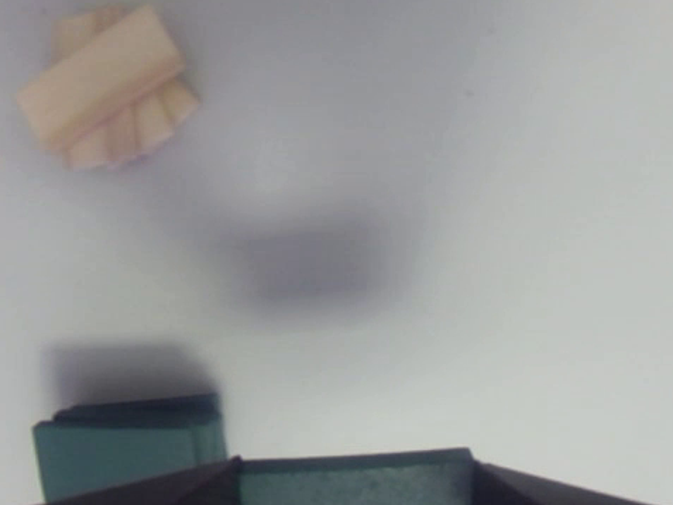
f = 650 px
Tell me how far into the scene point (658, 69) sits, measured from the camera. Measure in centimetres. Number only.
16.3
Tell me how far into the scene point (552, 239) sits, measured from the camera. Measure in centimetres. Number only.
16.5
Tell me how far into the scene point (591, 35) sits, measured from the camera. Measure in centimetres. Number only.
16.2
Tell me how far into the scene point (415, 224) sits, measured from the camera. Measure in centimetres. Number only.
16.5
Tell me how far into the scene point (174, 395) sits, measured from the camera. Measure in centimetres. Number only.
16.7
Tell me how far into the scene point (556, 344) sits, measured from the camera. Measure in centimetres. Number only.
16.7
